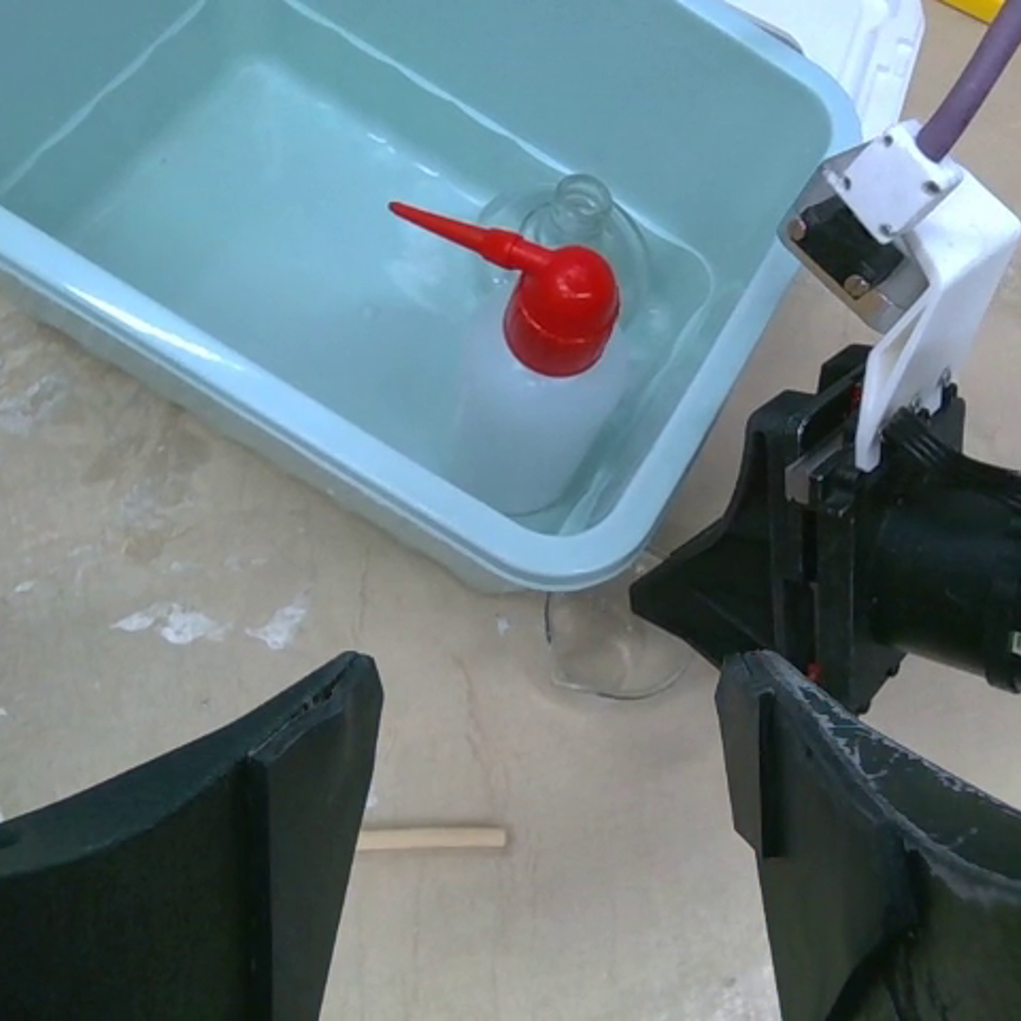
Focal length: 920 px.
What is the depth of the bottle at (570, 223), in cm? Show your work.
True size ≈ 7.0 cm
Endpoints: (522, 189), (650, 281)
Apparent size = √((650 - 522)² + (281 - 189)²) = 158 px
Distance = focal length · true size / apparent size = 920 · 7.0 / 158 = 40.8 cm
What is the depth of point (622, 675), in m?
0.388
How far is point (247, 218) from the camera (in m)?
0.408
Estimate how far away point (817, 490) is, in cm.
22.4
